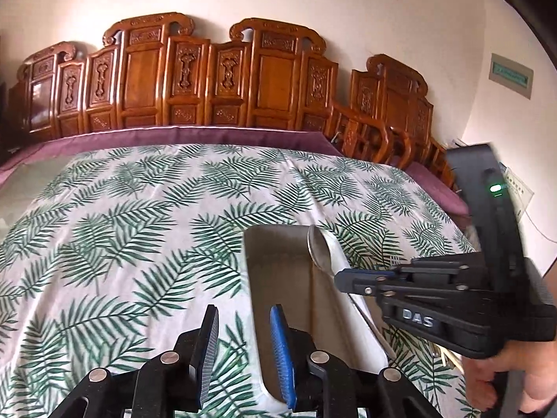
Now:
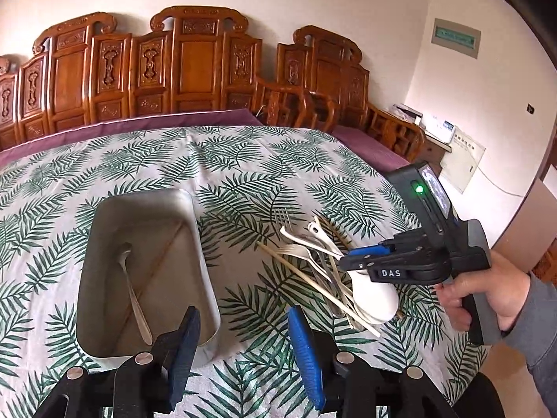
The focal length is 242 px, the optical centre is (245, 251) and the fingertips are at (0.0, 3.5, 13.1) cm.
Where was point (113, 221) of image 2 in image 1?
[249, 250]
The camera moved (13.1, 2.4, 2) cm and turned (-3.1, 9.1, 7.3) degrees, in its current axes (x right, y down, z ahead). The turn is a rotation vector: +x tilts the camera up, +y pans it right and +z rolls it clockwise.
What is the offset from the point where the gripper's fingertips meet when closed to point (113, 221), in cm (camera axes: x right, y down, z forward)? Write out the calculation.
Same point in image 1: (249, 250)
Lens distortion: too large to triangulate
Depth ≈ 28.3 cm
Right of the camera ≈ -17.3 cm
Down from the camera ≈ -3.9 cm
From the fingertips = (right, down, depth) − fingertips = (-17.3, -3.9, 28.3) − (0.0, 3.5, 13.1) = (-17.3, -7.4, 15.2) cm
Between the fingers? no
